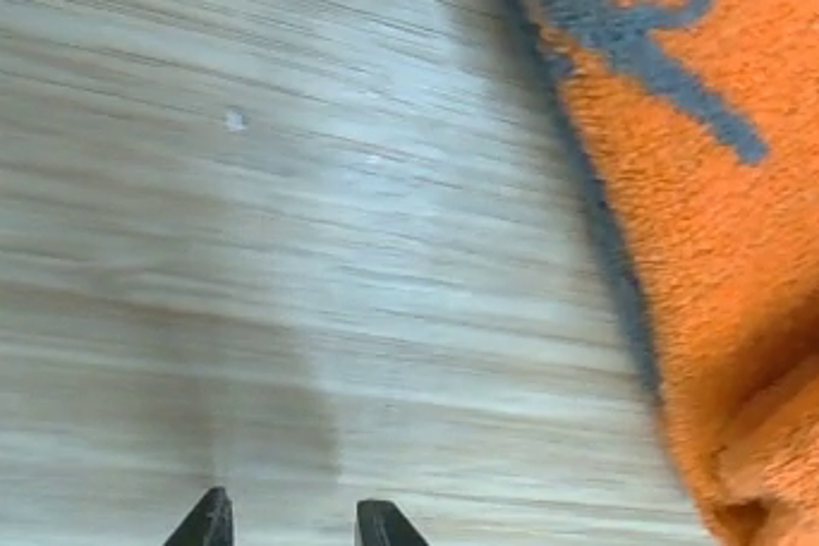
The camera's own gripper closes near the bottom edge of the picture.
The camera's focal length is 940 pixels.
1. How far are the fingers' ends from the orange towel at (x=810, y=32)? I need it in inches. Digits only.
3.9
